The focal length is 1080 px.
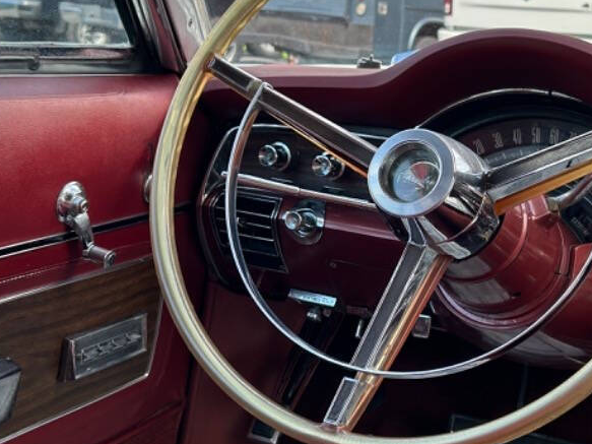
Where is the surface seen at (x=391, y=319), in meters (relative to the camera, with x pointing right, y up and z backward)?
(0.11, -0.12, -1.28)

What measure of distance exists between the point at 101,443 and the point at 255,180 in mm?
547

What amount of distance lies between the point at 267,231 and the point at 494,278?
0.50 m

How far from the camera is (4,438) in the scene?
1599 mm

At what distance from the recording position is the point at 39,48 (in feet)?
5.74

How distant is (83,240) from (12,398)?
25 centimetres

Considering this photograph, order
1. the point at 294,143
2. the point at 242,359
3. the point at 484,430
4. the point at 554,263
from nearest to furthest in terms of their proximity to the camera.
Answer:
the point at 484,430 → the point at 554,263 → the point at 294,143 → the point at 242,359

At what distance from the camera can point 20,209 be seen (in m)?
1.54

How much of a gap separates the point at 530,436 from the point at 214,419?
66 cm

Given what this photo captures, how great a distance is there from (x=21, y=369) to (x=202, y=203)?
1.43 feet

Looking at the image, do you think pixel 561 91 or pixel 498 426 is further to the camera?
pixel 561 91

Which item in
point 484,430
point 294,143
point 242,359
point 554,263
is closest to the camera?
point 484,430

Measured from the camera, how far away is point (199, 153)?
1923 mm

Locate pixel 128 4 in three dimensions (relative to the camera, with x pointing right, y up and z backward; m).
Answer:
(-0.29, 0.38, -1.89)

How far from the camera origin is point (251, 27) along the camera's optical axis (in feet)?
8.12

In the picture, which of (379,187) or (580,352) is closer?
(379,187)

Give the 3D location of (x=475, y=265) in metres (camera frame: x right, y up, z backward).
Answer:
(0.23, -0.06, -1.35)

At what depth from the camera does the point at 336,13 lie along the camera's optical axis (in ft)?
12.4

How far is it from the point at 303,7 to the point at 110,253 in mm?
2036

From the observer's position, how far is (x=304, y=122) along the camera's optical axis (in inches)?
52.6

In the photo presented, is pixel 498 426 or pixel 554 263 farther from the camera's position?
pixel 554 263

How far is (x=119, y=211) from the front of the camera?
173 centimetres

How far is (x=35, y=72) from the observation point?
172 centimetres
